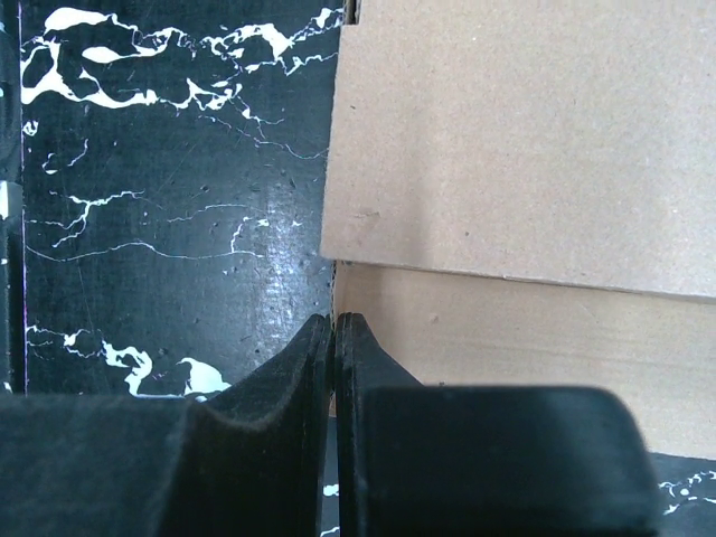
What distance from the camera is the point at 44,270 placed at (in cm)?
18.4

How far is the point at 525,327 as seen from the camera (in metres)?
0.162

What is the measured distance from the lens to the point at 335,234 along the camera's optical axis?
114 mm

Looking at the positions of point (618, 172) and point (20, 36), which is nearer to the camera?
point (618, 172)

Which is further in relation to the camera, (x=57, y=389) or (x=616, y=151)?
(x=57, y=389)

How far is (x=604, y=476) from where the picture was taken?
30 mm

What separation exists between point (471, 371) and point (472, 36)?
0.112 m

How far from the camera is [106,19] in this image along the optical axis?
17.8 cm

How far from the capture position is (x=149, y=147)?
0.179 meters

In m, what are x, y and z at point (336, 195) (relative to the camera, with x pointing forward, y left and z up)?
(0.114, 0.006, 0.020)

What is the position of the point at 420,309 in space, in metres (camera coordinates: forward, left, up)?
(0.163, -0.023, -0.014)

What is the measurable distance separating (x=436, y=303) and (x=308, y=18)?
123 millimetres

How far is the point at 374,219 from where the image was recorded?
0.113m

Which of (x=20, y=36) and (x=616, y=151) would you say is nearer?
(x=616, y=151)

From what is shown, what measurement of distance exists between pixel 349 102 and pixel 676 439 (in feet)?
0.536

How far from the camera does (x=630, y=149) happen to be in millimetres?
109

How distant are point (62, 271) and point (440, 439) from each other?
7.91 inches

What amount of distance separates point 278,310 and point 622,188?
4.98 inches

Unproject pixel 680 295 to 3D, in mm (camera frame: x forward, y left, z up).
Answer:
(111, -82, -6)

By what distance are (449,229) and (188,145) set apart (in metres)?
0.121

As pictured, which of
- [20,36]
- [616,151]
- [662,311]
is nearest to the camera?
[616,151]

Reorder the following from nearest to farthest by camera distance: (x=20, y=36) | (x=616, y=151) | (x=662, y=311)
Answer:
1. (x=616, y=151)
2. (x=662, y=311)
3. (x=20, y=36)

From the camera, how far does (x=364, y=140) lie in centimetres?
11.3
